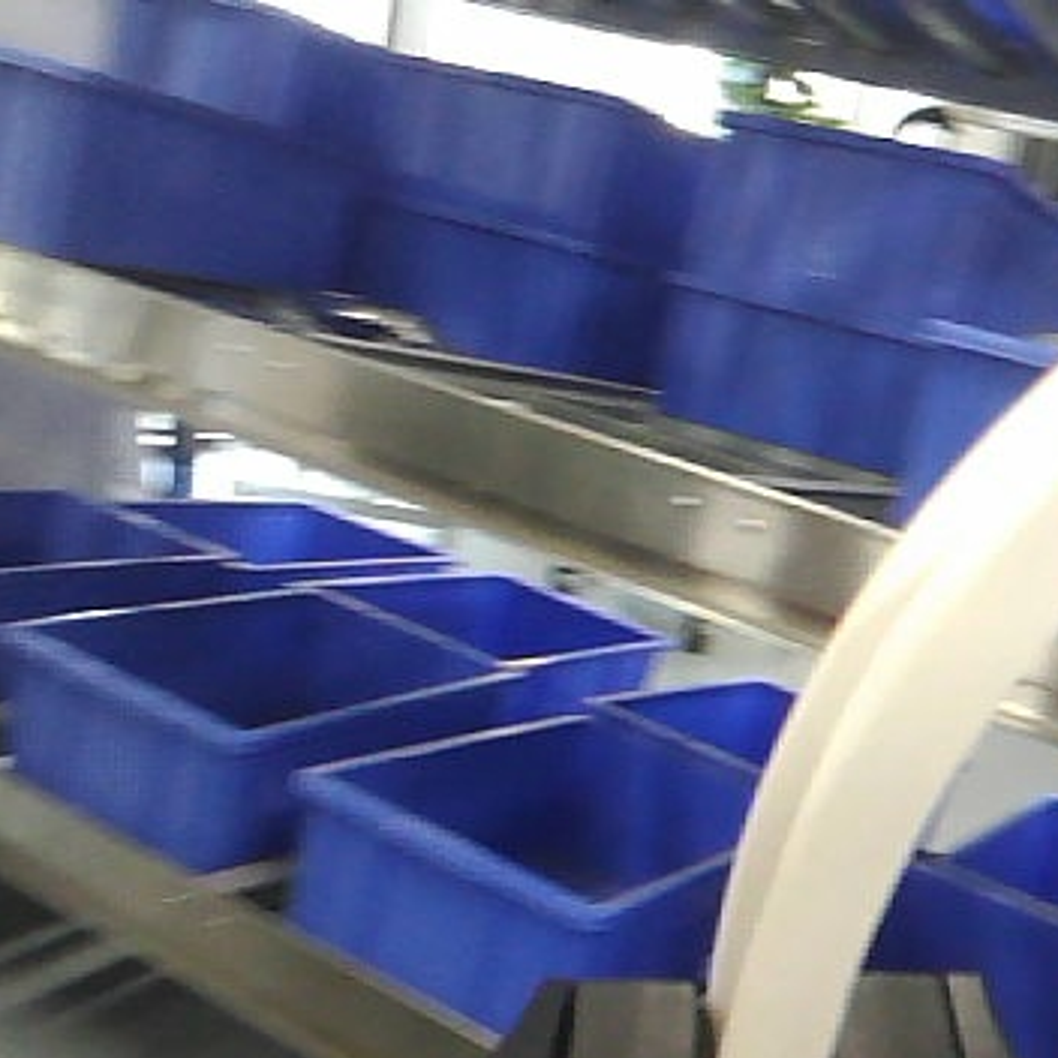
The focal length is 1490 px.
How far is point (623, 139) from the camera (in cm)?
173.6
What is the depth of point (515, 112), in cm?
178.2
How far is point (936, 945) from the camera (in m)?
1.639
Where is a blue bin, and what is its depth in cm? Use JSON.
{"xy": [172, 719], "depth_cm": 154.6}
